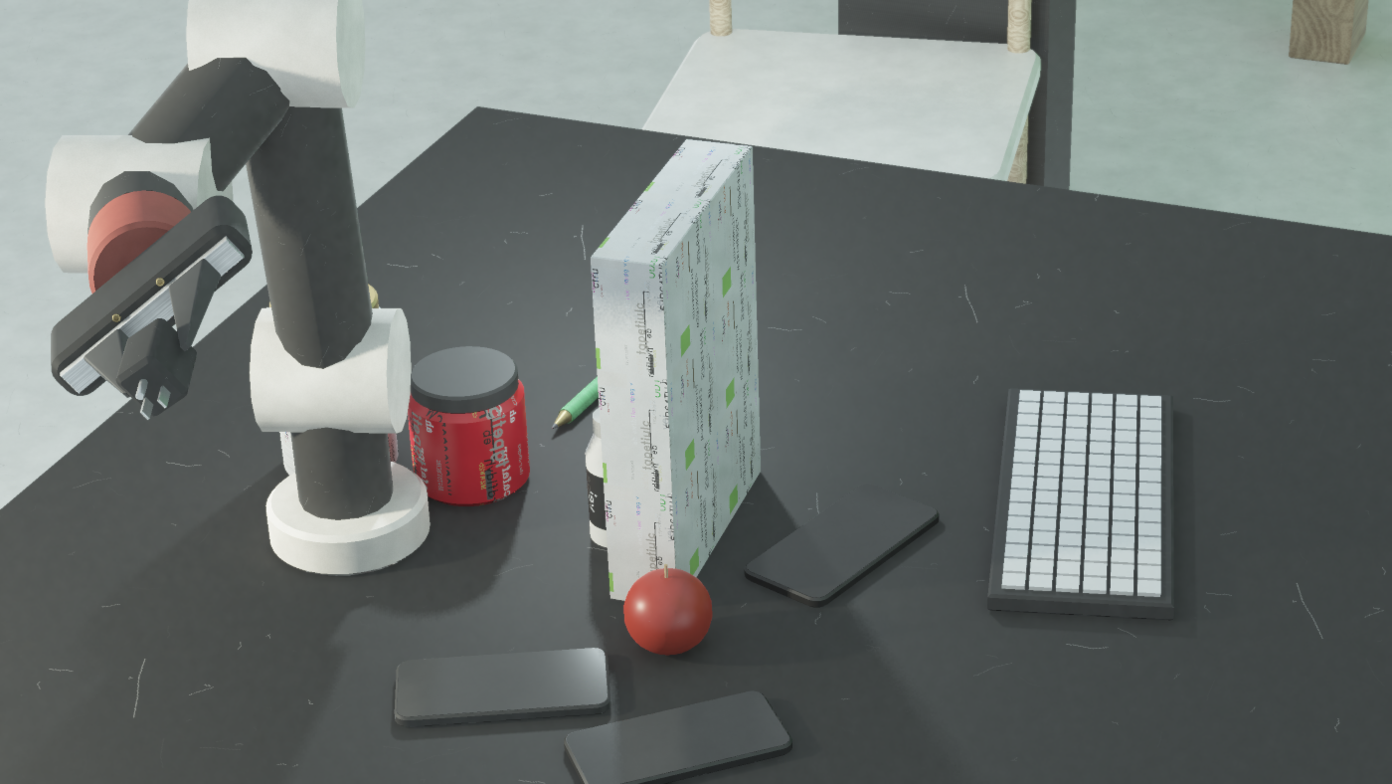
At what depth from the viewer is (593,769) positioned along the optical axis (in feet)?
5.84

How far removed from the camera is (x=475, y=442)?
6.733ft

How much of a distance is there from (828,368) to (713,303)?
1.093 ft

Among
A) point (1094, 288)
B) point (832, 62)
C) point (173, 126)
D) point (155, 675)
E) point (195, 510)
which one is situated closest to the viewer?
point (173, 126)

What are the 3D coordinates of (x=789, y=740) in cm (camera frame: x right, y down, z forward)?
(6.2, 23.0, 180.1)

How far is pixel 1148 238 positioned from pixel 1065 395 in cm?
32.4

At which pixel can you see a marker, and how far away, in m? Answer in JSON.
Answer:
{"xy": [578, 404], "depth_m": 2.194}

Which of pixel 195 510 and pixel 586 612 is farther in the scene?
pixel 195 510

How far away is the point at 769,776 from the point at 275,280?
489 mm

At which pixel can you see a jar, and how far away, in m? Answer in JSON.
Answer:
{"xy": [468, 426], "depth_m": 2.045}

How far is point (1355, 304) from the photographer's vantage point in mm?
2322

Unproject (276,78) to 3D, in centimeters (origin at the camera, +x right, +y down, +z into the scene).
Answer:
(-27.3, -20.4, 177.9)

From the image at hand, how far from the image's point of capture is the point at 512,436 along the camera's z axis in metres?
2.07

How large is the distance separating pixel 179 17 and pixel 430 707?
3.22m

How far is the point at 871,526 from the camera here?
2.03 m

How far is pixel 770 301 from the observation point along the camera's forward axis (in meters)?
2.36

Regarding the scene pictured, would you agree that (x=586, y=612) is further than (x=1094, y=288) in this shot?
No

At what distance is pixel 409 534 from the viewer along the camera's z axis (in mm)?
2015

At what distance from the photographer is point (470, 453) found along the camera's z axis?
6.746 feet
